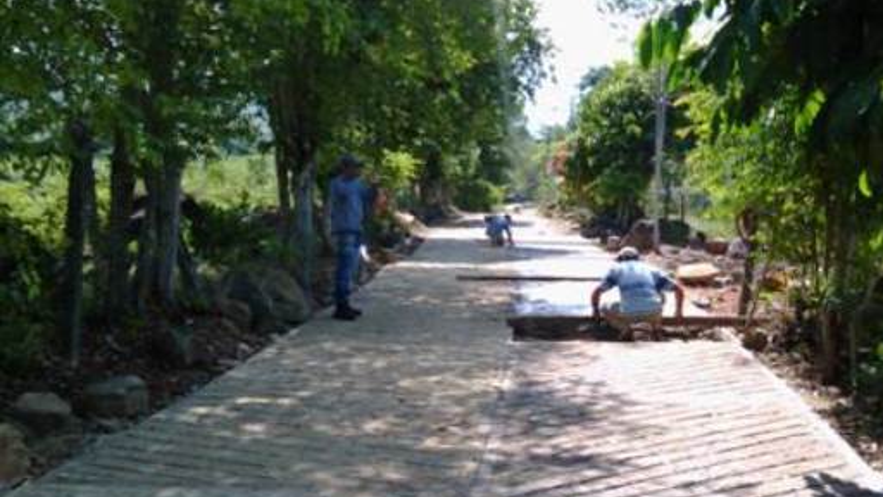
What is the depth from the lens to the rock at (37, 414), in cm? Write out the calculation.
Opposite edges: (10, 411), (72, 411)
Physical span across the view ≈ 37.1 cm
Apparent span = 72 - 10 = 62 px
Focal length ≈ 1120 px
Depth = focal length × physical span / apparent span = 1120 × 37.1 / 62 = 670.2 cm
